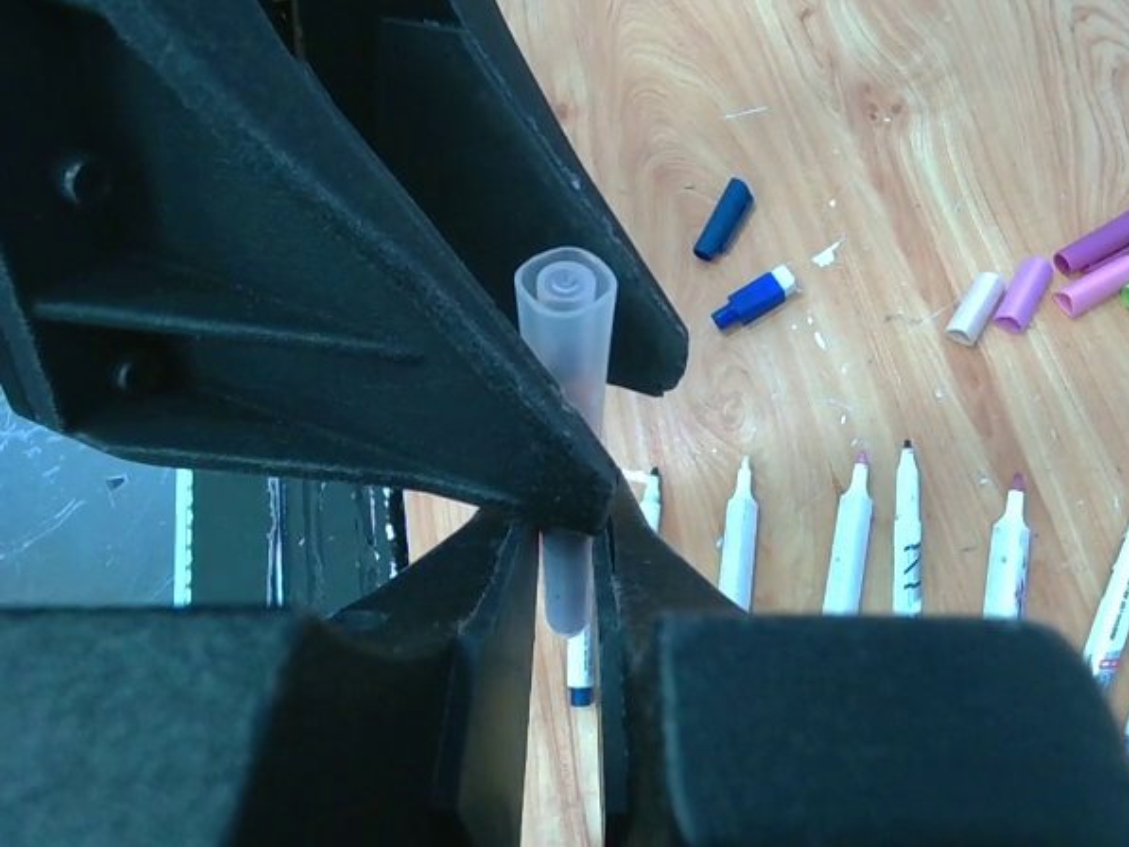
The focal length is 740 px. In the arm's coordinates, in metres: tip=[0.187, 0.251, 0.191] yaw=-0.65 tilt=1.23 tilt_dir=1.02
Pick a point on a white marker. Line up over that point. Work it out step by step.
White marker: at (1116, 611)
Going straight down, the gripper lands at: (567, 485)
Offset right in the image ≈ 0.154 m
Offset up in the image ≈ -0.017 m
Image right, in the arm's axes = (cos(yaw), sin(yaw)) = (cos(-0.65), sin(-0.65)) = (0.796, -0.605)
Image up, in the arm's axes = (-sin(yaw), cos(yaw)) = (0.605, 0.796)
Move = offset right × image right + offset up × image up = 0.154 × (0.796, -0.605) + (-0.017) × (0.605, 0.796) = (0.112, -0.107) m
Goal = tip + move = (0.187, 0.251) + (0.112, -0.107) = (0.299, 0.144) m
Distance to move = √(0.112² + (-0.107)²) = 0.155 m
Lined up already (within 0.02 m)? 0.155 ≥ 0.02, so no
